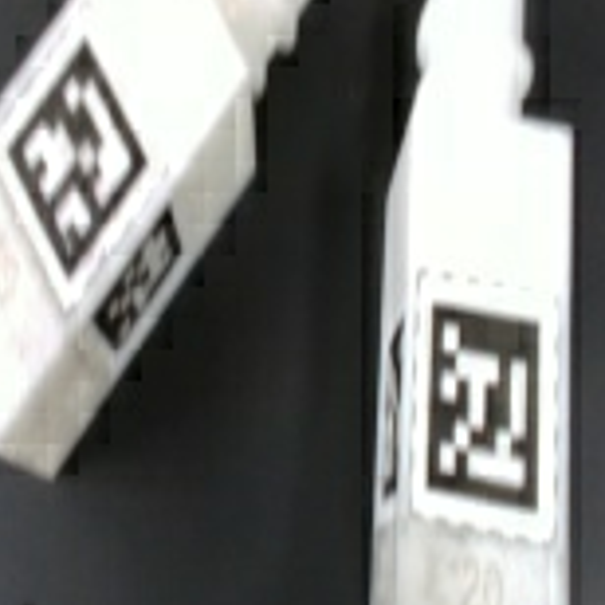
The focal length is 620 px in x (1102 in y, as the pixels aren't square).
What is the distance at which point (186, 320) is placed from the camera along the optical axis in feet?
0.477

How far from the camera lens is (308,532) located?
140mm

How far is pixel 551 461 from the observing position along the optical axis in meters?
0.113

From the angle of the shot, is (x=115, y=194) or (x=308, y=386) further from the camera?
(x=308, y=386)

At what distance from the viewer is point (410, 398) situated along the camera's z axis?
4.51 inches

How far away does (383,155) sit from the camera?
0.153 m

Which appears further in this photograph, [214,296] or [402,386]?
[214,296]

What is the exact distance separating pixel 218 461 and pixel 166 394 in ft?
0.049

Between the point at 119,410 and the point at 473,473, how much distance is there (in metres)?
0.079

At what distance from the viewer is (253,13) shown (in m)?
0.132

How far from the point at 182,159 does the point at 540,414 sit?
7.1cm

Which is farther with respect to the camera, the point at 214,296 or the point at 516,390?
the point at 214,296

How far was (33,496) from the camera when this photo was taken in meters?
0.138

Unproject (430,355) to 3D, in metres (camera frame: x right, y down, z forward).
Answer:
(0.024, 0.006, 0.116)

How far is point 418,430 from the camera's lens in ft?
0.373

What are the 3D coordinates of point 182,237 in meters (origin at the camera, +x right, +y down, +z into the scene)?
(-0.026, -0.008, 0.135)

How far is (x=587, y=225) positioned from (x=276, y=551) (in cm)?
8.5

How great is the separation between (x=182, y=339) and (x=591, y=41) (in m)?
0.108

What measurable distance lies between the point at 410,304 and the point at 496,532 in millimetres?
27

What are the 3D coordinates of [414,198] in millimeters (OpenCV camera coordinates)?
(21, -11, 120)

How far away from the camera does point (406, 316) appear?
117mm
